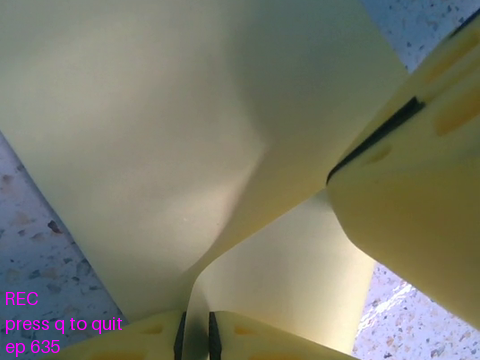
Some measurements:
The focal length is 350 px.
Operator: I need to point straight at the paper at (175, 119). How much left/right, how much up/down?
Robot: Left 0.6 centimeters and up 5.1 centimeters.
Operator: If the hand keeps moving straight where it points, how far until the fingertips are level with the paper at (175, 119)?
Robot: 1.9 centimeters.
